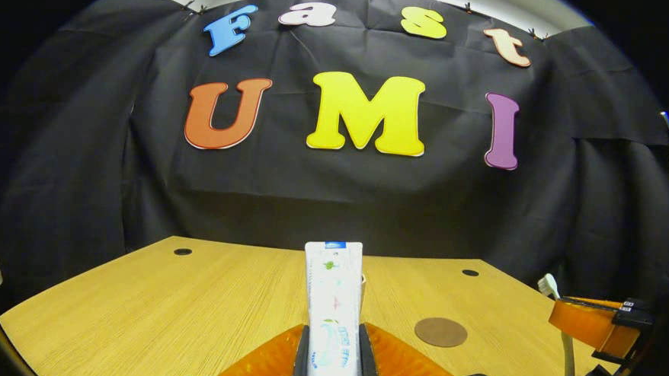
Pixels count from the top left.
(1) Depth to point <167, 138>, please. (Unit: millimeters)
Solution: 658 mm
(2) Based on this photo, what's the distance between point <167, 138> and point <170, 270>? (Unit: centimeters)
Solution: 50.5 cm
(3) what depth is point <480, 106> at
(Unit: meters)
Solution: 0.670 m
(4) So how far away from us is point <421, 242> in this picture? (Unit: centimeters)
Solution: 70.1 cm
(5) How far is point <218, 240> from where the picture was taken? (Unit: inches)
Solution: 27.2 in
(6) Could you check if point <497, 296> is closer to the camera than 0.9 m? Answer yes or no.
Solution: yes
